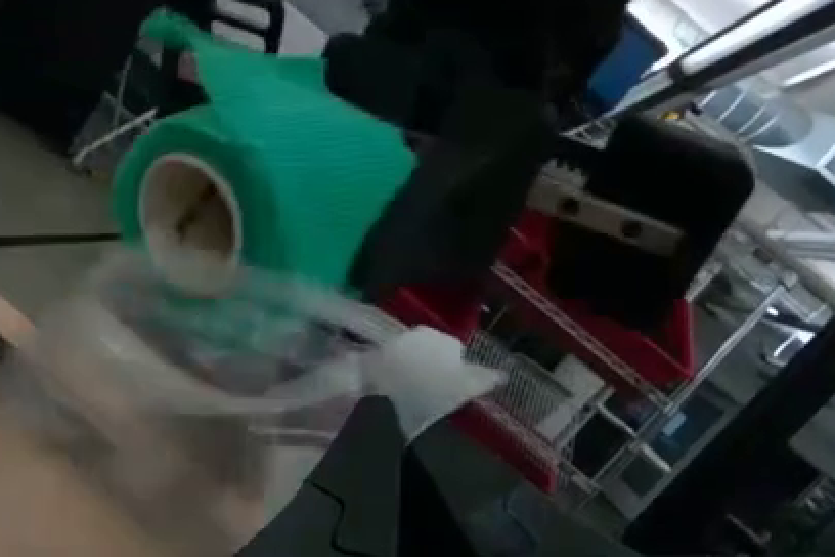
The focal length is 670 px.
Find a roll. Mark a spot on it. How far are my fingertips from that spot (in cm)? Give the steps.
Where the fingertips would meet: pixel (395, 429), depth: about 11.0 cm
Roll: pixel (262, 175), depth: about 12.7 cm
Forward = object depth - fingertip depth = 12.7 - 11.0 = 1.7 cm
Right of the fingertips: about -2.4 cm
Down from the fingertips: about -4.5 cm
Straight-line distance = sqrt(forward^2 + right^2 + down^2) = sqrt(1.7^2 + (-2.4)^2 + (-4.5)^2) = 5.4 cm
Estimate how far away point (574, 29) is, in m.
0.20
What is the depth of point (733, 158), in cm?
19.1
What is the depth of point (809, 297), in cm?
386.8
